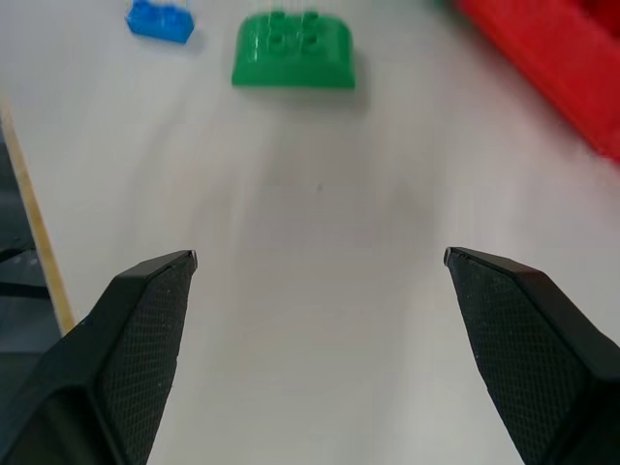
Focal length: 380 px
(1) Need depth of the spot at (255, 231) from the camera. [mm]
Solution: 172 millimeters
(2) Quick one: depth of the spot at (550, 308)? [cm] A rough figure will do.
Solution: 7 centimeters
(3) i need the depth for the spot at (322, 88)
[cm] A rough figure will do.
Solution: 20 centimeters
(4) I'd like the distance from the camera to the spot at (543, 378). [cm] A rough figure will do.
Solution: 6 centimeters
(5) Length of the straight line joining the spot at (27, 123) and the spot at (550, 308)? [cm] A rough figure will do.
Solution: 22 centimeters
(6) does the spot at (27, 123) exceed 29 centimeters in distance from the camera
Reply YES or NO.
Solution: NO
